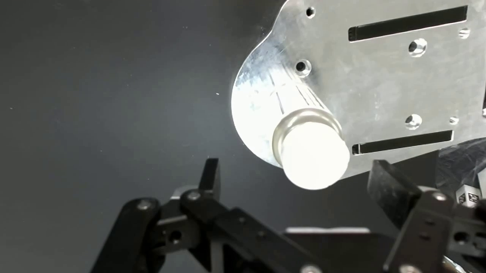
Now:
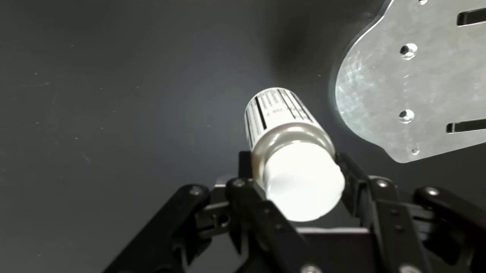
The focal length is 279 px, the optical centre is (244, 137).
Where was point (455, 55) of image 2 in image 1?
[352, 73]
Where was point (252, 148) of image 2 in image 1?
moved
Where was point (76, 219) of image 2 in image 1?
out of view
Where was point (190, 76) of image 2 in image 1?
[72, 93]
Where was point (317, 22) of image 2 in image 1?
[208, 35]
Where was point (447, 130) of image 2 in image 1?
[353, 152]
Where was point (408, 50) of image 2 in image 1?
[305, 67]
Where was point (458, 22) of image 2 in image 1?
[349, 38]
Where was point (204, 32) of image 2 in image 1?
[82, 44]
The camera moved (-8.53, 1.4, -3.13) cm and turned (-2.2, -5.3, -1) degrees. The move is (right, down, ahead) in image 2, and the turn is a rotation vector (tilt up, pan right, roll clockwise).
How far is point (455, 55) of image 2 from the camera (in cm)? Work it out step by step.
Same point in image 1: (352, 73)
Lens distortion: small
With the camera's turn undone = (352, 73) rotated by (2.2, 5.3, 1) degrees = (385, 61)
Shift in x = 385 - 455 = -70 px
Pixels from centre = 385 - 244 = 141 px
Depth = (focal length · move right - pixels from centre · move ahead) / shift = (279 · (-8.53) - 141 · (-3.13)) / (-70) = (-2379.87 - (-441.33)) / (-70) = -1938.54 / (-70) = 27.7 cm
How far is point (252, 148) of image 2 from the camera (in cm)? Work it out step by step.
Same point in image 1: it moved, so can't triangulate
Depth ≈ 16.5 cm
